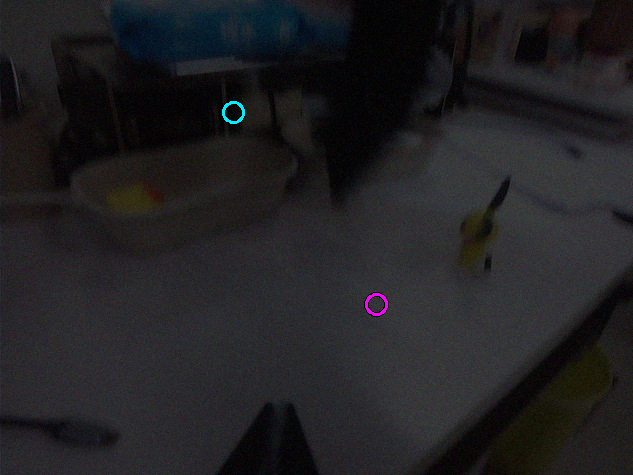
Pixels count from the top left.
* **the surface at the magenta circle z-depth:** 32.9 centimeters
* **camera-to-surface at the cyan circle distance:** 47.7 centimeters
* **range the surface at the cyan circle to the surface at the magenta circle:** 27.1 centimeters
